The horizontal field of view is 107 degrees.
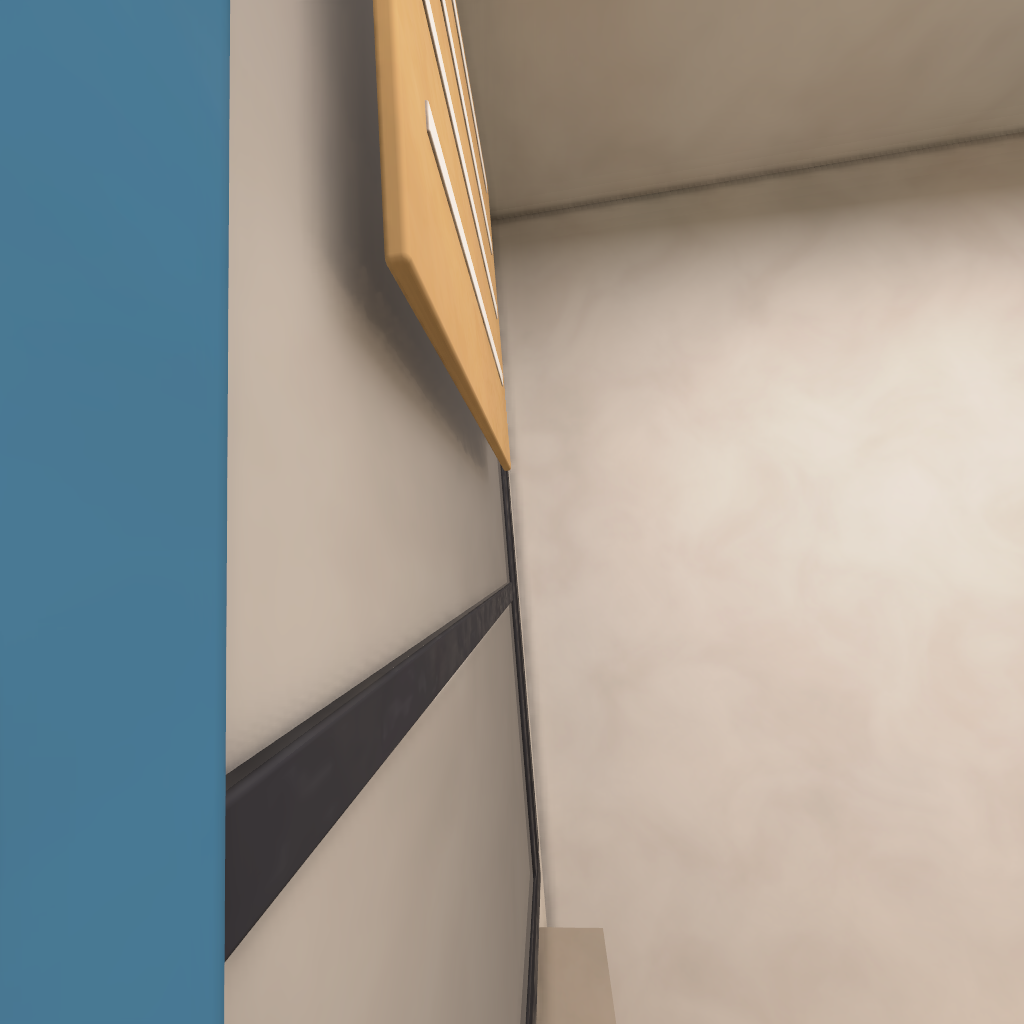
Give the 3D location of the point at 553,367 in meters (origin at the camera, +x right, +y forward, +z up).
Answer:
(0.158, 1.431, 0.551)

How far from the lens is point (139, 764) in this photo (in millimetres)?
63

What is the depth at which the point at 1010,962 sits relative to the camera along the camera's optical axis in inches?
43.14

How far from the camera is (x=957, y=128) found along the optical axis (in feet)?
4.31

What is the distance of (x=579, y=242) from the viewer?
147.4 centimetres

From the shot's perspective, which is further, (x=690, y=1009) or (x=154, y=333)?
(x=690, y=1009)

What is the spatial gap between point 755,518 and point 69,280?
154.0cm

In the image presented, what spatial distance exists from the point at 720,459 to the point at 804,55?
45.58 inches

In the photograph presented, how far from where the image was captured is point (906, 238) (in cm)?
134.7

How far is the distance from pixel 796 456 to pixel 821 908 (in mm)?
1424

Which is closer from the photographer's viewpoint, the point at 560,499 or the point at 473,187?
the point at 473,187

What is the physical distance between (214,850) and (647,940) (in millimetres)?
1784

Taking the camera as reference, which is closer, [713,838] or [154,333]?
[154,333]

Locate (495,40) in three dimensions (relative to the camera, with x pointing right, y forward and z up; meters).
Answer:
(-0.044, 0.994, 1.249)

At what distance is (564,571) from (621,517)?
28.1cm

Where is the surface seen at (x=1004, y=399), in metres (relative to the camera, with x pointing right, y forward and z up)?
(1.650, 1.258, 0.377)

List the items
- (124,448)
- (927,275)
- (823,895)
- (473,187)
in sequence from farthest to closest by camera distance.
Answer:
(927,275)
(823,895)
(473,187)
(124,448)

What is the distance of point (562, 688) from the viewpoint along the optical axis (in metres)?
1.30

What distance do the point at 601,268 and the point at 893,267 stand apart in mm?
1025

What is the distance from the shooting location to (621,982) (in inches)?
46.90

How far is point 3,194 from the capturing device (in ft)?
0.17

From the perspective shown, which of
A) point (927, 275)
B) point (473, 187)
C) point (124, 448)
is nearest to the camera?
point (124, 448)

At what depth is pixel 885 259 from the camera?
134.7cm
